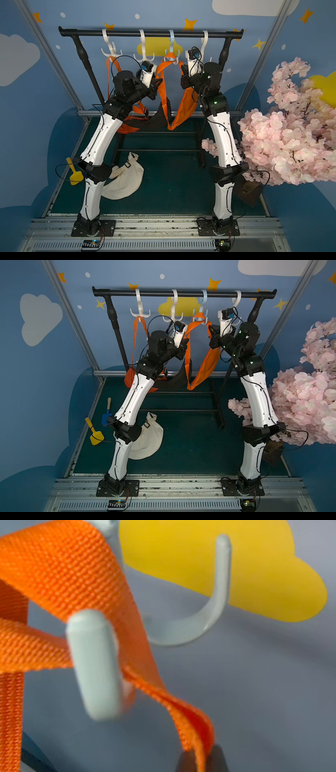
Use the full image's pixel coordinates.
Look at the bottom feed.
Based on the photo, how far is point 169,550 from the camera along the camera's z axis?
0.382 meters

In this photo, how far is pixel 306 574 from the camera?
1.039ft

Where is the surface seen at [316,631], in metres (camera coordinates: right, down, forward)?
(0.155, -0.015, 0.335)

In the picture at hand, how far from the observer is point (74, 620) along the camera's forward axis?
76 millimetres

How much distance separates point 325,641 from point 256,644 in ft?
0.248

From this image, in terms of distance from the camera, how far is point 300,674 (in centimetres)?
36.4

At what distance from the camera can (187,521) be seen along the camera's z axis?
0.358 meters

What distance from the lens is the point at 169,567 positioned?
1.279ft

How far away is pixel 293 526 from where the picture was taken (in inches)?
11.99

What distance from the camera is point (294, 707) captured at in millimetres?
386

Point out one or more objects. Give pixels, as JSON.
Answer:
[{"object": "orange strap", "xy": [45, 562]}]

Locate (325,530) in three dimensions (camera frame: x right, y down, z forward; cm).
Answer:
(15.0, -10.2, 29.1)
